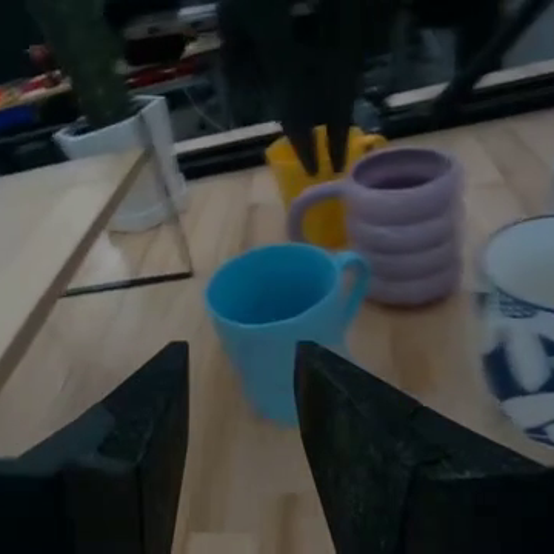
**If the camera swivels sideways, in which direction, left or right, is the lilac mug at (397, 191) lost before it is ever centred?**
left

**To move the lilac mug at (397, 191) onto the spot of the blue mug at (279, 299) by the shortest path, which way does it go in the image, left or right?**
left

